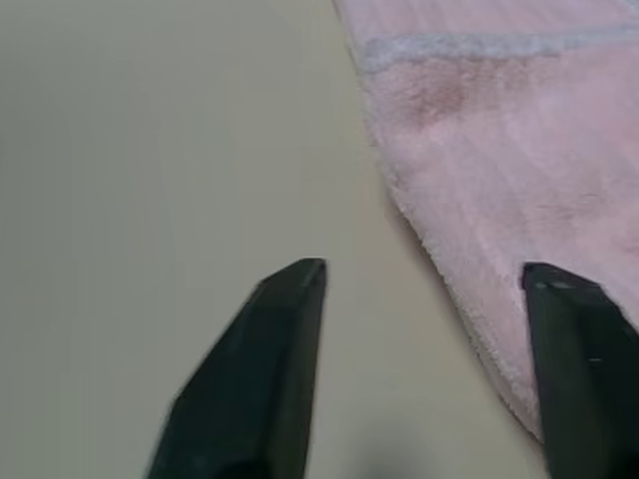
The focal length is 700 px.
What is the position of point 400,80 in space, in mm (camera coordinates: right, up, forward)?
(23, 45, 196)

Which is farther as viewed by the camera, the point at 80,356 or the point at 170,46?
the point at 170,46

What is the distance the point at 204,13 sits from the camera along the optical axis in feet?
0.922

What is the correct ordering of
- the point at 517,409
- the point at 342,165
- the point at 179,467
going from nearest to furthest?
the point at 179,467 < the point at 517,409 < the point at 342,165

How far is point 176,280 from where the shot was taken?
0.609ft

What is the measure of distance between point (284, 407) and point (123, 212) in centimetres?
13.0

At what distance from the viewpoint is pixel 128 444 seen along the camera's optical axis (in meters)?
0.154

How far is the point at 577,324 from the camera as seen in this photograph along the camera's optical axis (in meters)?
0.097

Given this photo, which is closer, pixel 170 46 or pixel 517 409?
pixel 517 409

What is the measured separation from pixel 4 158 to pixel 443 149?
135 mm

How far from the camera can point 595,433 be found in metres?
0.084

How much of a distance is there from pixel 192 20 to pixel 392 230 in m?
0.135

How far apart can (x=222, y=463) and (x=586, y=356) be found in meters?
0.049

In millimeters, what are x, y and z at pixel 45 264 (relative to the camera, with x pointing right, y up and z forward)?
(-73, -7, 189)

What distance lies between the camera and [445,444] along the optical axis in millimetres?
154

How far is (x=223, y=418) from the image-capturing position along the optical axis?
8.2 centimetres

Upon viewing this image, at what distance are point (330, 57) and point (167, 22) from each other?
69 mm

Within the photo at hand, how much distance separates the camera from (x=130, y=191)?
209 millimetres

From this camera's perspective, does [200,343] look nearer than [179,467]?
No

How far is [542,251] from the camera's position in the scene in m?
0.169

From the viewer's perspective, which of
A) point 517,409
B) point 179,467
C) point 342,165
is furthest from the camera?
point 342,165

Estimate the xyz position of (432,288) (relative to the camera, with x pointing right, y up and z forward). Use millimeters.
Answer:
(30, -13, 185)

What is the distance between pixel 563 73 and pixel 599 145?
2.9 centimetres
